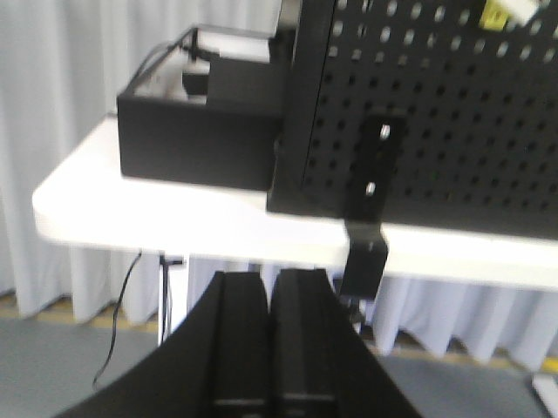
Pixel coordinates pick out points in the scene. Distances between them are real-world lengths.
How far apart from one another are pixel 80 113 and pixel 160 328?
0.62 meters

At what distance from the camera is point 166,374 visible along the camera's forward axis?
7.1 cm

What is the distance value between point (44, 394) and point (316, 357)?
4.196 feet

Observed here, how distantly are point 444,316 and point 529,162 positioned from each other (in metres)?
1.10

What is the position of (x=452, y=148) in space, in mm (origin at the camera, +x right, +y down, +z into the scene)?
(139, -31, 327)

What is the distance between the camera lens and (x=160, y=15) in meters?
1.01

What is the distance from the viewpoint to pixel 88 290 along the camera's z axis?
1.28 metres

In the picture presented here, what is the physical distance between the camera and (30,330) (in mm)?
1283

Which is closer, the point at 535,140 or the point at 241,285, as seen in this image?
the point at 241,285

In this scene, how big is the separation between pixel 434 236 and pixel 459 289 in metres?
1.01

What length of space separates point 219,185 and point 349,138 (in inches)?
4.81

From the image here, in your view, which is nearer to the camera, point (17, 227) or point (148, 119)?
point (148, 119)

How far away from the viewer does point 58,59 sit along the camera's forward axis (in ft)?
3.26

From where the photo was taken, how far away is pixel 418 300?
1347mm

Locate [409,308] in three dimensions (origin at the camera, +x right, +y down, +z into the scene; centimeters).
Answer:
(44.1, 37.5, 135.7)

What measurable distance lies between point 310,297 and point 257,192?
280mm

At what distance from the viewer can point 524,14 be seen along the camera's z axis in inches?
10.41

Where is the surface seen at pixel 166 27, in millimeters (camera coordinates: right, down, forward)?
(-243, -384, 1019)

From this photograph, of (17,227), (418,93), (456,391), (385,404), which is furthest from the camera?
(456,391)

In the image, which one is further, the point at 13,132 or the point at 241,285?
the point at 13,132

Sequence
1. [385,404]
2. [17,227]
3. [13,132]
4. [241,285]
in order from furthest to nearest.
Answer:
1. [17,227]
2. [13,132]
3. [241,285]
4. [385,404]

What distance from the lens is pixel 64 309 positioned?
1363 mm

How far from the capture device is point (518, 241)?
0.36m
